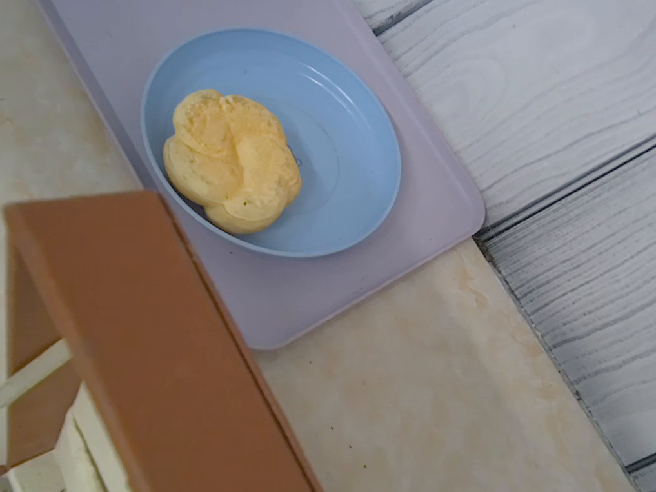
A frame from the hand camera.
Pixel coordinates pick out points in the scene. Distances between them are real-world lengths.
Measure point (378,375) to point (37,24), straight line.
13.9 inches.

please estimate depth for point (616,80)
13.2 inches.

what is distance of point (35,27) to the camera
13.8 inches.

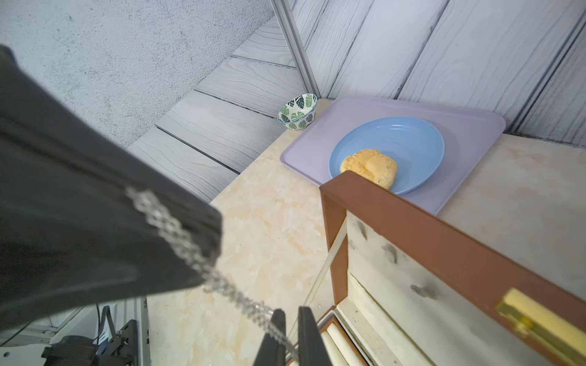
Measure the pale yellow pastry near (370,165) to the blue plate near (412,136), straight line.
4.4 inches.

please estimate depth for the blue plate near (412,136)
15.2 inches.

what is distance of the pale yellow pastry near (370,165) to the camera
14.1 inches.

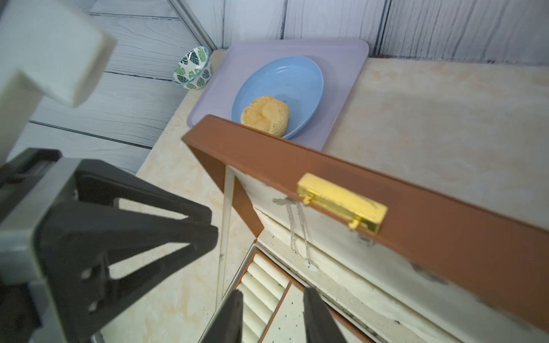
Measure the gold clasp near (342,201) to point (91,107), straight line.
25.2 inches.

please estimate depth for point (82,132)
18.6 inches.

what is distance of point (98,223) to the camera
3.0 inches.

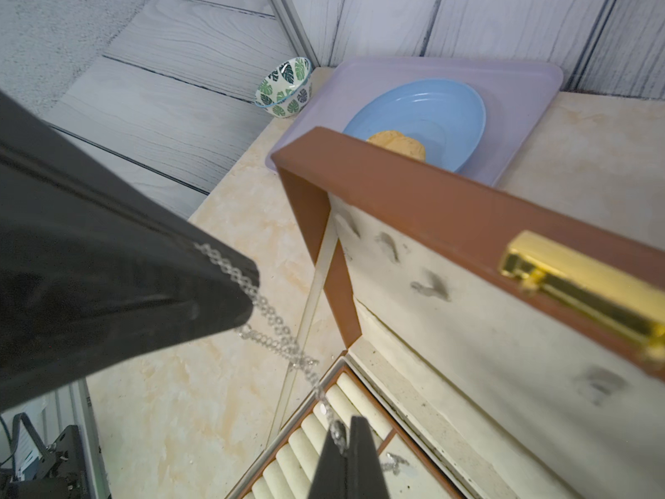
Measure point (494,131) to point (527,239), straight line.
13.3 inches.

please estimate depth for point (527,239)
2.3 inches.

what is distance of point (451,114) to the camera
14.5 inches.

